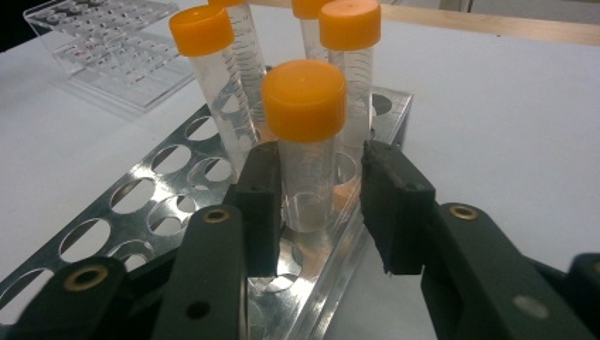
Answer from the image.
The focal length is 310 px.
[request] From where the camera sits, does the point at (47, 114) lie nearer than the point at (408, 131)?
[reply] No.
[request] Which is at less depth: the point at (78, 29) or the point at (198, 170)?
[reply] The point at (198, 170).
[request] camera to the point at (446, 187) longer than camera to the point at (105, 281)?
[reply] Yes.
